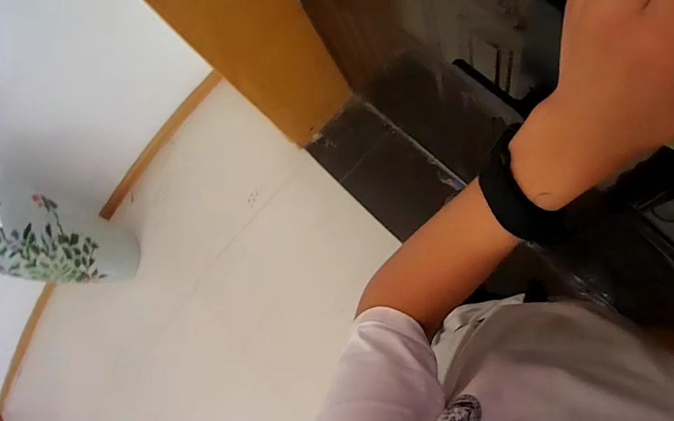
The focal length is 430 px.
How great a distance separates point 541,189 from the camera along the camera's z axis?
216 millimetres

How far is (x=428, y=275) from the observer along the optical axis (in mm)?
298

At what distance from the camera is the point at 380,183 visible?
1722mm

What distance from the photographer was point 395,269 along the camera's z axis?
33.3 centimetres

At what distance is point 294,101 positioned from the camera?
1564mm

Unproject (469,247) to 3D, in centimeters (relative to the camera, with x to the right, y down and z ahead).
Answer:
(8.7, 2.6, 27.2)

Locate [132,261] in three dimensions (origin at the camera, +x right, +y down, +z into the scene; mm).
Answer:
(-1090, 282, 2045)

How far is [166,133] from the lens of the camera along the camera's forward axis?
2260 mm

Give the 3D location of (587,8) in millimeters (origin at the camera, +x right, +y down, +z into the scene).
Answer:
(107, -90, 148)

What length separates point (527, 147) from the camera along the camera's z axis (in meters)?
0.221

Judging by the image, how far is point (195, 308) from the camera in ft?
6.762

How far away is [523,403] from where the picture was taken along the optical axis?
24.1 centimetres
